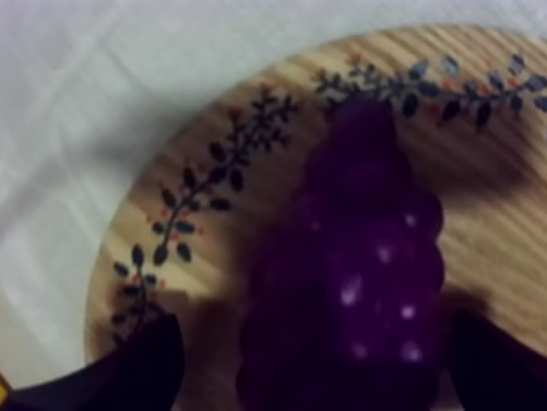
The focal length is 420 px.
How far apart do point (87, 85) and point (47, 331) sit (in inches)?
5.50

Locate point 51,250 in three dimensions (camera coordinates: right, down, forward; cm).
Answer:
(-11.6, 2.3, 19.8)

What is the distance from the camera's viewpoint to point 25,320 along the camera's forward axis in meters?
0.218

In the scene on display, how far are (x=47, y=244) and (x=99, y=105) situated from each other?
0.261ft

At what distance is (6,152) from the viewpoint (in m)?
0.195

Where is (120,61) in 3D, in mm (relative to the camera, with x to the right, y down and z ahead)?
(-67, -62, 167)

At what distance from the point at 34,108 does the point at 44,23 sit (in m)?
0.043

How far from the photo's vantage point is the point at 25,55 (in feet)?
0.593

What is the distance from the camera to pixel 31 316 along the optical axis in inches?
8.45

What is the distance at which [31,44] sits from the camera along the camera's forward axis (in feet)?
0.587

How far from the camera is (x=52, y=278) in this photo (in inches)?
7.94

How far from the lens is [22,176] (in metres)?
0.195

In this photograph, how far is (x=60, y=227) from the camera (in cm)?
19.3

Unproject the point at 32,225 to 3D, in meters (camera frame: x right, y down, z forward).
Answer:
(-0.129, 0.010, 0.199)

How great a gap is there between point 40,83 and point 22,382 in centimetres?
19.3

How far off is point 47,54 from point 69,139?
4.6 centimetres

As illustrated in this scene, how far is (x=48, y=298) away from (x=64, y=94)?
11.0 cm

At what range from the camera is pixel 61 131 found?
0.597 ft
